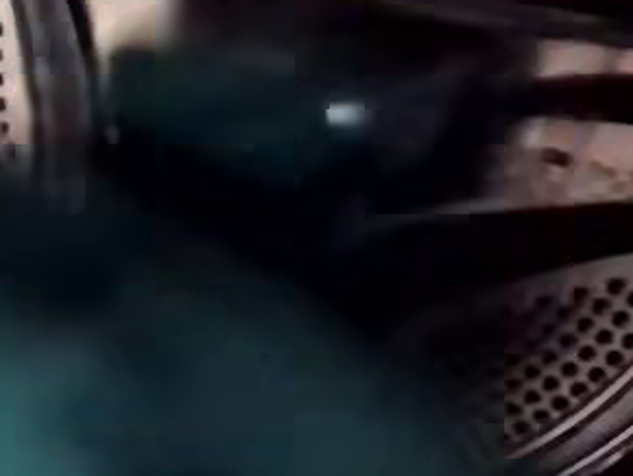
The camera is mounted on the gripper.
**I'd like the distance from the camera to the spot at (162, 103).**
Roughly 107 millimetres.

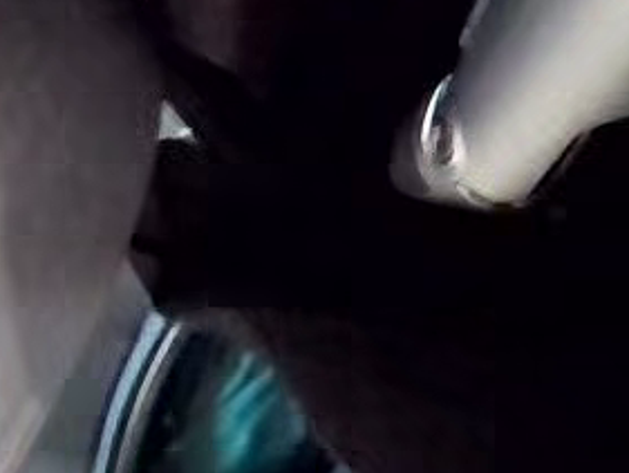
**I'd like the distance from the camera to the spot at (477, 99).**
Roughly 71 millimetres.

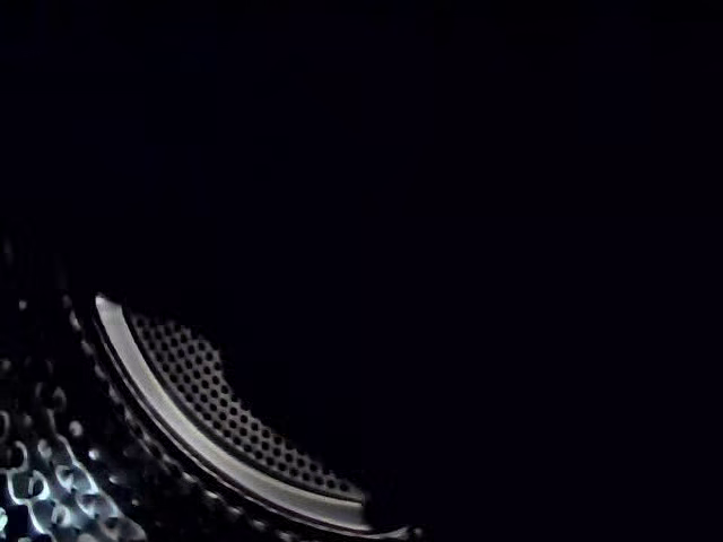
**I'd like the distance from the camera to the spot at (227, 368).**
Roughly 133 millimetres.

